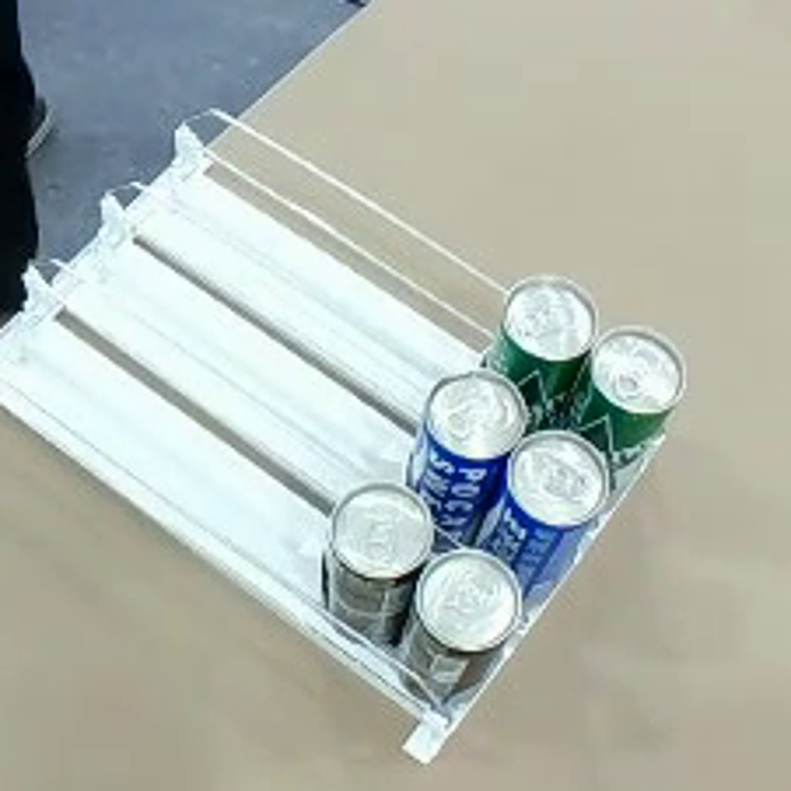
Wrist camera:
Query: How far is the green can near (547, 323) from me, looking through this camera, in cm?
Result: That's 64cm.
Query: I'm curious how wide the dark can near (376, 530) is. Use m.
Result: I'd put it at 0.04m.
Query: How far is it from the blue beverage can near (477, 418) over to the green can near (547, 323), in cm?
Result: Straight line: 7cm.
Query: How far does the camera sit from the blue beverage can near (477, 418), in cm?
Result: 62cm, roughly.
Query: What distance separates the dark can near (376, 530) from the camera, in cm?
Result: Looks like 61cm.
